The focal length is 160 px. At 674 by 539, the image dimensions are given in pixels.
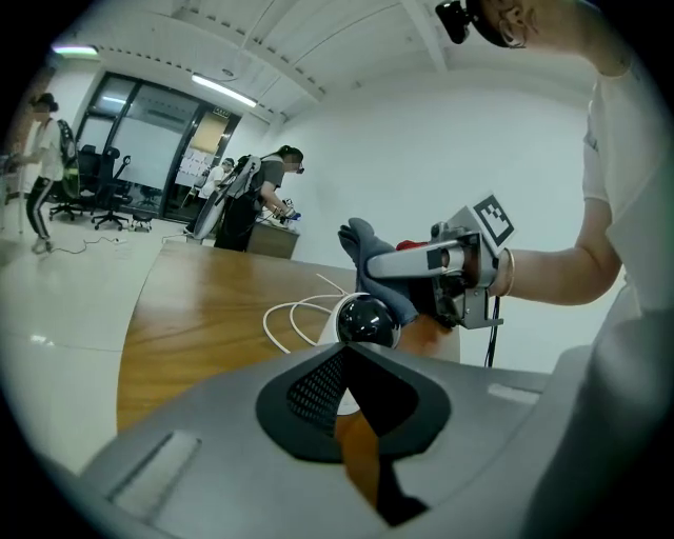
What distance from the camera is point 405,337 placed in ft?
1.09

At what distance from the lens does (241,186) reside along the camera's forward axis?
3.492 ft

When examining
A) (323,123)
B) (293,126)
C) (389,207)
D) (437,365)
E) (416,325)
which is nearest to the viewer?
(437,365)

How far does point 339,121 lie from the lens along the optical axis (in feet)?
4.72

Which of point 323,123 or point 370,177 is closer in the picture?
point 370,177

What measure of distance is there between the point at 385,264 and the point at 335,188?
4.578 feet

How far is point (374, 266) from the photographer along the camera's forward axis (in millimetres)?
168

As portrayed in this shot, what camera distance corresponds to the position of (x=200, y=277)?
23.1 centimetres

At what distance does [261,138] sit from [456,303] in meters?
4.27

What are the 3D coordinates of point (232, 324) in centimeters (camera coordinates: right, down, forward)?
(-14.1, 7.4, 17.6)

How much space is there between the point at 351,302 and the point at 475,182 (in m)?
1.05

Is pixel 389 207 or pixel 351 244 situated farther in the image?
pixel 389 207

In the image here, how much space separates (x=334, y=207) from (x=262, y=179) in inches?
25.19

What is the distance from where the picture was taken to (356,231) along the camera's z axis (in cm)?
18.7

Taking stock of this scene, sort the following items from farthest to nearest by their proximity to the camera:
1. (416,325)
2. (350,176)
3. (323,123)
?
(323,123)
(350,176)
(416,325)

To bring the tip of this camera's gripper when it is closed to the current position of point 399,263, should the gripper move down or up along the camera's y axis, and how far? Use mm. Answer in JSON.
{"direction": "up", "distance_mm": 58}

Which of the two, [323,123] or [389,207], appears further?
[323,123]

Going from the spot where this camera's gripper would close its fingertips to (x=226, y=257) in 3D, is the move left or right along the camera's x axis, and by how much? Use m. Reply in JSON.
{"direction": "left", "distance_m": 0.300}

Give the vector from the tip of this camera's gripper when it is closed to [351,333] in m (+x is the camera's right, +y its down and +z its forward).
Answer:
(0.001, 0.004, 0.023)

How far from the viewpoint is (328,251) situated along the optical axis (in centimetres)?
133.5

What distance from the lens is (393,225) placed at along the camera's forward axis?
992 millimetres

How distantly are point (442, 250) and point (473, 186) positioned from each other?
0.93 meters

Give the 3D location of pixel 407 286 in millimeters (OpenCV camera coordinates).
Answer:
(79, 23, 181)

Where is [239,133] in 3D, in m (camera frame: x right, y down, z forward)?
(-2.128, -2.839, 2.406)

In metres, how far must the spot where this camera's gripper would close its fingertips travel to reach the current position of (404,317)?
0.07

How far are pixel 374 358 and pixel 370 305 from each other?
63 millimetres

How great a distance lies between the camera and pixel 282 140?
91.44 inches
